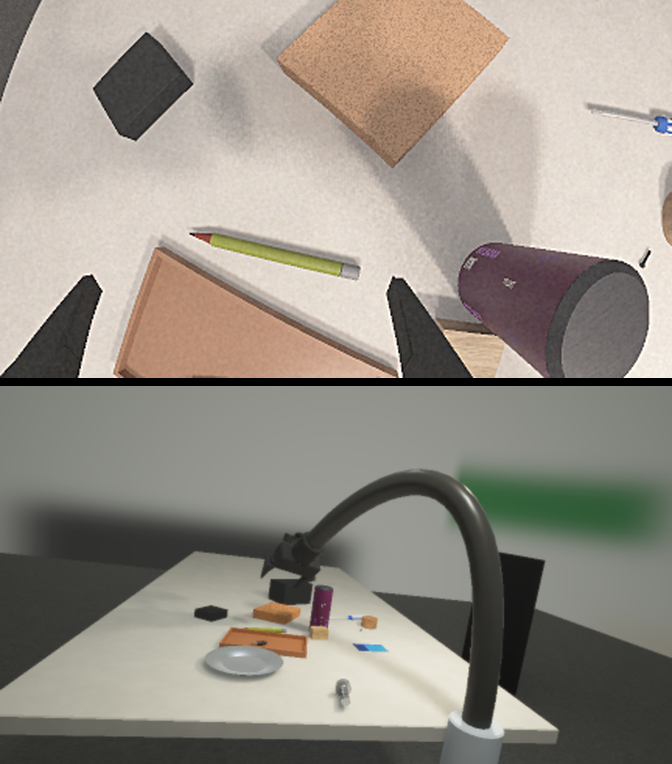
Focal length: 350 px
The block at (474,346) and the can at (560,311) are 11.3 centimetres apart.
Taking depth into account, point (304,237) and the tray at (265,369) are 10.2 centimetres apart.
The Euclidean distance from the box at (392,56) to the pen at (282,255) measures 15.0 centimetres.
The camera is separated from the pen at (282,255) by 22.6 centimetres.
The box at (392,56) sits 21.6 centimetres from the camera.
